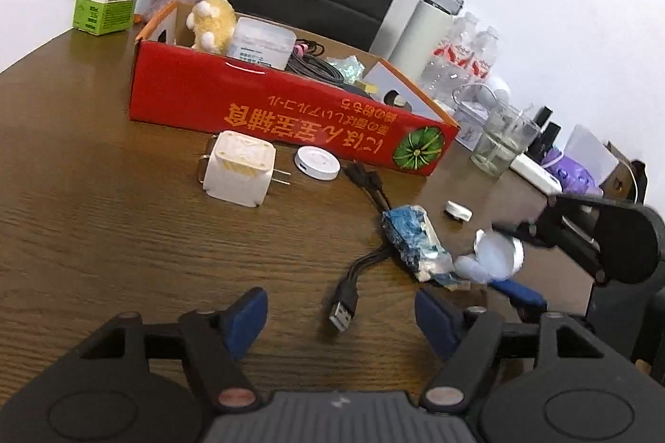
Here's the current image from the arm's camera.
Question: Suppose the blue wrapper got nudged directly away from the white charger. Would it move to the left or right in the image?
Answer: right

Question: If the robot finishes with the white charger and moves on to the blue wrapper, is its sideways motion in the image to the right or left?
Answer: right

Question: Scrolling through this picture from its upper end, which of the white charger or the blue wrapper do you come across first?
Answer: the white charger

